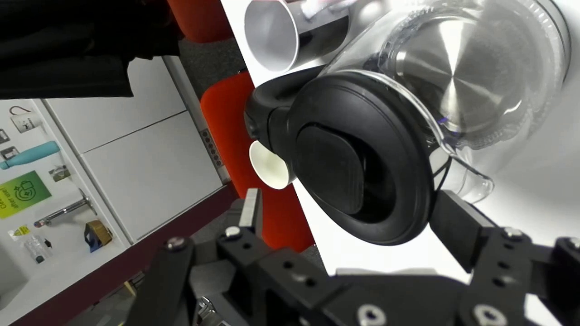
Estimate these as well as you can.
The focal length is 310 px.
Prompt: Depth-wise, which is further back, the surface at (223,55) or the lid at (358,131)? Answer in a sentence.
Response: Of the surface at (223,55) and the lid at (358,131), the more distant from the viewpoint is the surface at (223,55).

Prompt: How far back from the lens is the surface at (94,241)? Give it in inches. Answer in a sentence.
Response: The photo places the surface at (94,241) at a depth of 81.0 in.

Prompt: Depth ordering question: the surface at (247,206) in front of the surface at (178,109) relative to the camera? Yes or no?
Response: yes

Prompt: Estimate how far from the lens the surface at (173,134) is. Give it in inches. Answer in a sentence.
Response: From the viewpoint of this photo, the surface at (173,134) is 80.5 in away.

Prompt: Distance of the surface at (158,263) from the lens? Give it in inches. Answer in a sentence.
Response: The surface at (158,263) has a depth from the camera of 3.9 in.

